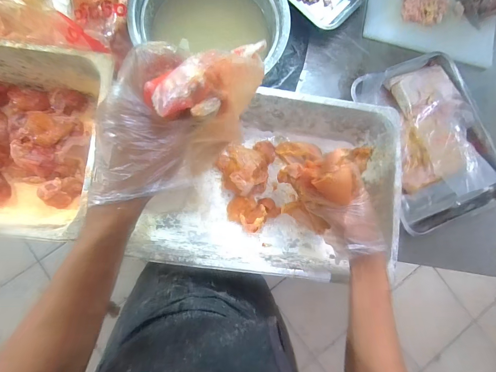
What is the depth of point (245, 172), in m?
0.568
